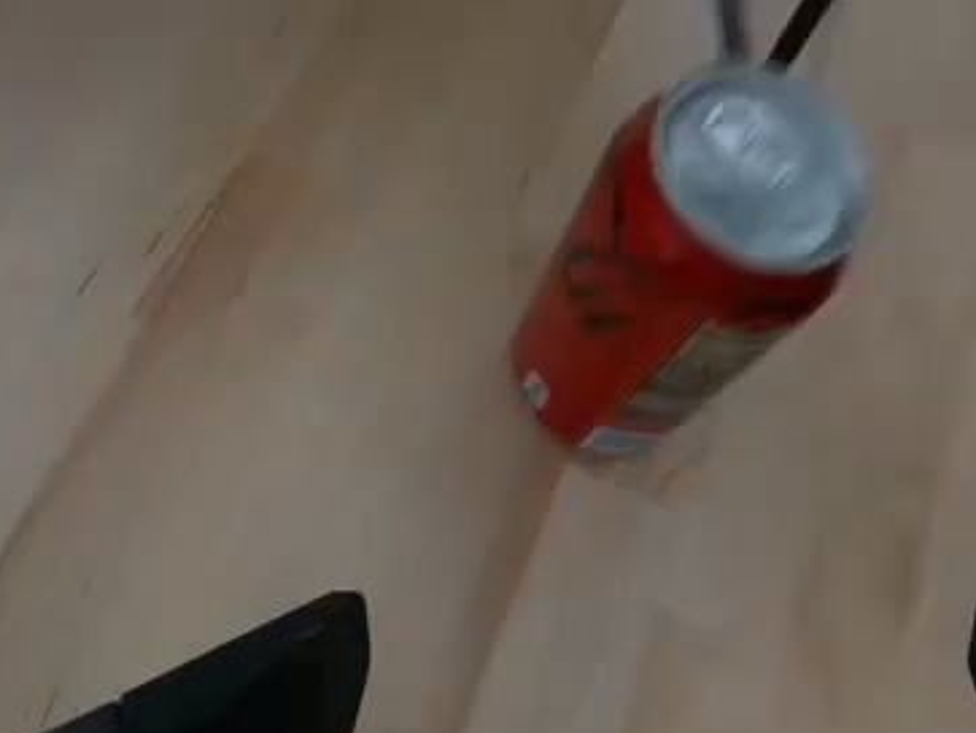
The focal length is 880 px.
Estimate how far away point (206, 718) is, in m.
0.071
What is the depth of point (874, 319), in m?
0.355
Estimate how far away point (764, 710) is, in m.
0.292
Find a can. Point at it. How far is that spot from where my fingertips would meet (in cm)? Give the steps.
Where the fingertips would meet: at (680, 640), depth ≈ 11.0 cm
Can: at (705, 249), depth ≈ 19.1 cm
Forward = object depth - fingertip depth = 19.1 - 11.0 = 8.1 cm
Right of the fingertips ≈ 1.3 cm
Down from the fingertips ≈ -7.1 cm
Total distance = √(forward² + right² + down²) = √(8.1² + 1.3² + (-7.1)²) = 10.8 cm
